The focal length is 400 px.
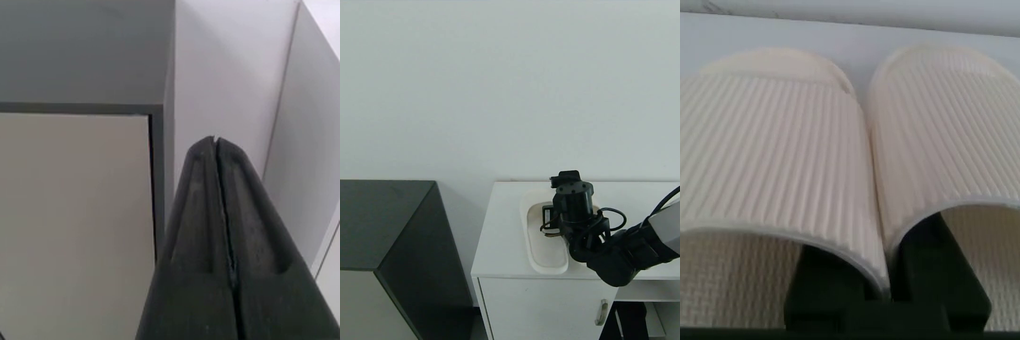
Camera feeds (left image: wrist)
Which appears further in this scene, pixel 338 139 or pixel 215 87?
pixel 215 87

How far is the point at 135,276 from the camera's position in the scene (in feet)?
1.515

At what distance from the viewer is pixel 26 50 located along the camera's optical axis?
384 mm

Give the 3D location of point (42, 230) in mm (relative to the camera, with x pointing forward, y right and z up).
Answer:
(414, -128, -60)

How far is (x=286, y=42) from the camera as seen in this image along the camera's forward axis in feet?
1.779

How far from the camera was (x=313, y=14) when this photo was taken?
0.465 metres

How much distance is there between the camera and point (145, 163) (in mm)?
344

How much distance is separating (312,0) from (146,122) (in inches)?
12.55

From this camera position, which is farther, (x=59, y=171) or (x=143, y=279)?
(x=143, y=279)

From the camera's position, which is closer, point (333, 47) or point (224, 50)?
point (333, 47)

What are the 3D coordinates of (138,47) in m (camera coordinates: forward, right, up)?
(0.392, -0.031, 0.118)

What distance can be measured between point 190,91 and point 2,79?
0.310m

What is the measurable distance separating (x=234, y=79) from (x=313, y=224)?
24.7 cm

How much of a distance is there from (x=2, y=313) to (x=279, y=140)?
444 millimetres

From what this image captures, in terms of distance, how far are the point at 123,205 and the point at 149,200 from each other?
0.026 meters

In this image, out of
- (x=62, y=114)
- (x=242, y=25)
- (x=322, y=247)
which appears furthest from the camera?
(x=242, y=25)

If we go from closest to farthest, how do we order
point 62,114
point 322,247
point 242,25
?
point 62,114 < point 322,247 < point 242,25

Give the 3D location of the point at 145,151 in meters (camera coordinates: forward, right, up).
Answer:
(0.334, -0.020, 0.015)

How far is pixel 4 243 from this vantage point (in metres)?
0.433

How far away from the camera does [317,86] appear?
17.05 inches

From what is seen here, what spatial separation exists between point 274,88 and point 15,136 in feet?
1.273

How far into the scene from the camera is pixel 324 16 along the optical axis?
0.459 meters

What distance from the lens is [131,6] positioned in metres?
0.479
